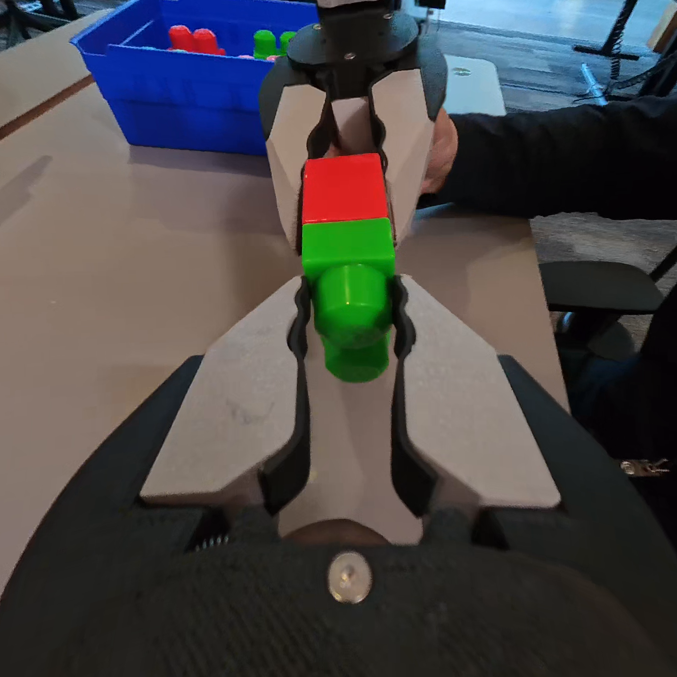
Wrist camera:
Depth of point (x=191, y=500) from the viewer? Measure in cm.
6.6 cm
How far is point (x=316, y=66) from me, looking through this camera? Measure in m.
0.190 m
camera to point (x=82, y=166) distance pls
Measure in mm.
397 mm
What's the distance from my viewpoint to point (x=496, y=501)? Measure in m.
0.064 m
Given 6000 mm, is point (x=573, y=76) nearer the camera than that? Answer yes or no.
yes
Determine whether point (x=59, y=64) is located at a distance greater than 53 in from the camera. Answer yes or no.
no
